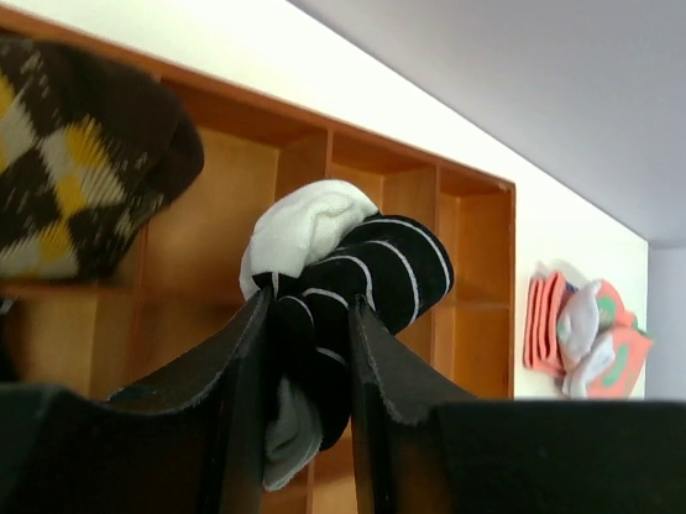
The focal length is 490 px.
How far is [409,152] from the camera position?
0.891 feet

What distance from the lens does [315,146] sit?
0.24 meters

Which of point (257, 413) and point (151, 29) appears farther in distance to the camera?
point (151, 29)

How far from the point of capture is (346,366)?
0.408 ft

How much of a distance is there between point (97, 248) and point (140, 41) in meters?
0.11

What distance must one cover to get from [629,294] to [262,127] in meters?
0.56

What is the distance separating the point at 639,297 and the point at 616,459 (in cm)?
70.6

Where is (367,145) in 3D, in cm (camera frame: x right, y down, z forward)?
(1.3, -5.9, 25.6)

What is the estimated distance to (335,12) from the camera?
0.928 feet

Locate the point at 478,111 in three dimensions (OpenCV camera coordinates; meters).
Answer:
(0.106, -0.113, 0.375)

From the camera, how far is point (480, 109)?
0.37 m

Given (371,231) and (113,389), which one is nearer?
(371,231)

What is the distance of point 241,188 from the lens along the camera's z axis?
24.8cm

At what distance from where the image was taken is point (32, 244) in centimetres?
14.4

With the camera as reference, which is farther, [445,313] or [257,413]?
[445,313]

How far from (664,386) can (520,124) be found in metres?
0.48

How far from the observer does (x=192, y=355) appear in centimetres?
9.4
